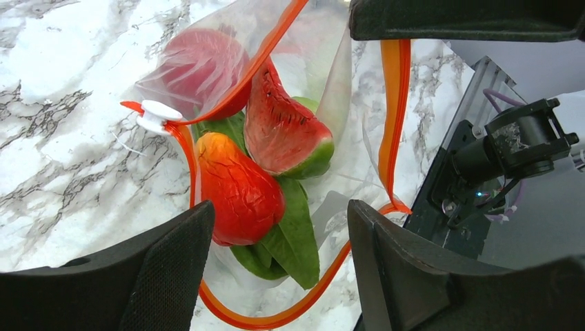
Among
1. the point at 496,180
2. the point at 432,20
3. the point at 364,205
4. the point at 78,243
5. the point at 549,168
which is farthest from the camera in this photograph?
the point at 496,180

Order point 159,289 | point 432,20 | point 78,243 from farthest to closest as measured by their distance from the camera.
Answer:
point 78,243 > point 432,20 > point 159,289

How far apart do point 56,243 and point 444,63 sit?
0.652 meters

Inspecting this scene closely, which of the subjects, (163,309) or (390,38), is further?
(390,38)

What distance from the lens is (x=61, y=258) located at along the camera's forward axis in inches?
9.85

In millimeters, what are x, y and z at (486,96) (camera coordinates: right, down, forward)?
(377, -144, 585)

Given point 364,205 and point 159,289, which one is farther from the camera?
point 364,205

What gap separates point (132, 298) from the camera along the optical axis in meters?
0.073

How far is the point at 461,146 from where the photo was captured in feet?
1.645

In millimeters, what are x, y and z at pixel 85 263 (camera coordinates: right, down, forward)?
(-51, 23, 72)

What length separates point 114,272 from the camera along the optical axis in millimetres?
65

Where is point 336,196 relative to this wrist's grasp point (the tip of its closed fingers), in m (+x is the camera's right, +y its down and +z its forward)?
(0.060, 0.015, 0.228)

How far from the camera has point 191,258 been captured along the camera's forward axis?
0.114 metres

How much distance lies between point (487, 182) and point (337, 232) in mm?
292

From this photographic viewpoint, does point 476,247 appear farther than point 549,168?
Yes

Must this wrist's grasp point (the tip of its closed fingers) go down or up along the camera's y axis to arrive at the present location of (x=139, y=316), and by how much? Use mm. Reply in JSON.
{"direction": "down", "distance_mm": 19}

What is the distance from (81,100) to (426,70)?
1.756 feet

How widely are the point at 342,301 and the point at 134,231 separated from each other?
227 mm

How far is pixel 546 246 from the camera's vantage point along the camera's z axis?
1.623 ft

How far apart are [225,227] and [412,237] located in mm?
131

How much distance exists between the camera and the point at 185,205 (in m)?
0.304

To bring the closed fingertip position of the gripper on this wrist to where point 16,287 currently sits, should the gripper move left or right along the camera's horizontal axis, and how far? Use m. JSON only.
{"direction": "left", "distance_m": 0.034}

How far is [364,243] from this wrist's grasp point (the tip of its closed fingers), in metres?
0.050

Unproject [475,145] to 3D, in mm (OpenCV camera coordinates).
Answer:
(265, -35, 436)

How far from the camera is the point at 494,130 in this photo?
0.392 meters

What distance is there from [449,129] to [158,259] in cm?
53.3

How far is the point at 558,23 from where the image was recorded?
108 mm
